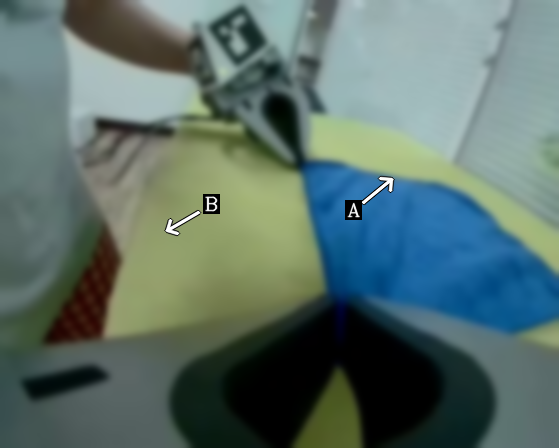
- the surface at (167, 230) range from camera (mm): 188
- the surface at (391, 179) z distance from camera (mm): 313
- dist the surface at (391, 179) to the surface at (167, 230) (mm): 262
